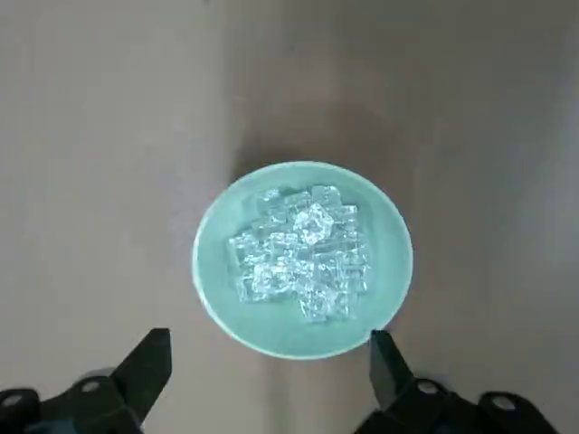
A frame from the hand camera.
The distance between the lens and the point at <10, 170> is 9.9 in.
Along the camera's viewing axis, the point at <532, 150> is 9.5 in out.
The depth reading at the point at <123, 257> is 10.7 in.
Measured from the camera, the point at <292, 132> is 9.5 in away.
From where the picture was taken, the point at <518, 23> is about 8.6 in away.
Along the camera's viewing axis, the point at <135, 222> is 10.3 in out.
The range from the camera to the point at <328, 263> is 9.8 in.
